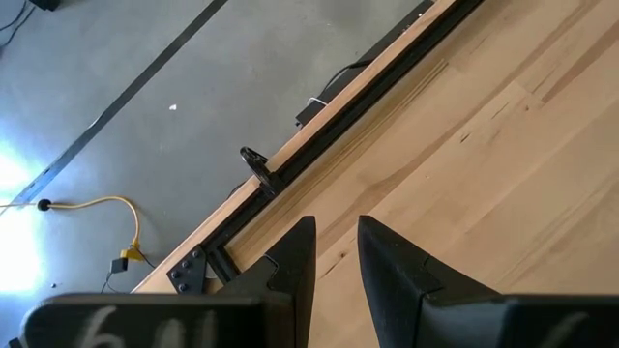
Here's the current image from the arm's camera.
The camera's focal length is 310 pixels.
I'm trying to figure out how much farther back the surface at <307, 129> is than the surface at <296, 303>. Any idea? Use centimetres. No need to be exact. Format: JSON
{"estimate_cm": 35}
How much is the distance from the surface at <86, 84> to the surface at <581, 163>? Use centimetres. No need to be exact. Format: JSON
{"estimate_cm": 224}
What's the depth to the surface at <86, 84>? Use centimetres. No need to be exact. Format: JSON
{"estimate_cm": 181}
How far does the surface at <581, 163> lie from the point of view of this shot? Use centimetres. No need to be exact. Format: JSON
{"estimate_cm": 33}
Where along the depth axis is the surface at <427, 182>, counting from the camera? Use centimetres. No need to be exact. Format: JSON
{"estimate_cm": 37}
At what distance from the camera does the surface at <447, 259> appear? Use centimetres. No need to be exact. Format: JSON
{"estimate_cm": 35}
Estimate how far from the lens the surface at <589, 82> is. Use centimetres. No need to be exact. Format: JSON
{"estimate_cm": 34}
